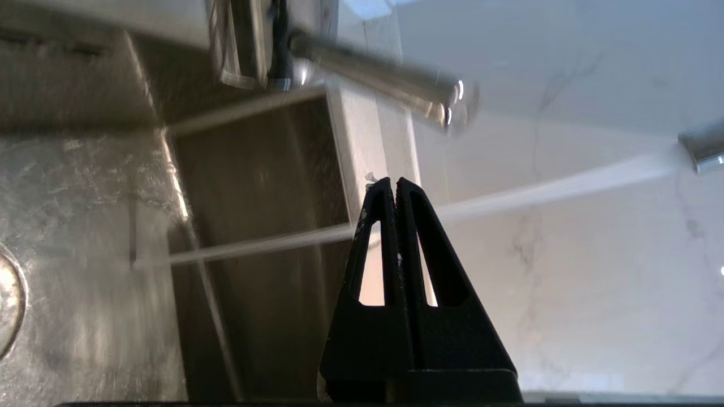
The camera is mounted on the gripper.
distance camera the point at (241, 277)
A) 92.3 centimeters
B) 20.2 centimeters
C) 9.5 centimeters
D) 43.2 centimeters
D
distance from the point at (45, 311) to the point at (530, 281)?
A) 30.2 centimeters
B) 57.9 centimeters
B
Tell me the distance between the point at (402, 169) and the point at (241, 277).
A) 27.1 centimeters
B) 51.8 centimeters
A
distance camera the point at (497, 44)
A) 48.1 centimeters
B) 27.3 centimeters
A
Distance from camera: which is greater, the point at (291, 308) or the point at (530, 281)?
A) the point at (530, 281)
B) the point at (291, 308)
A
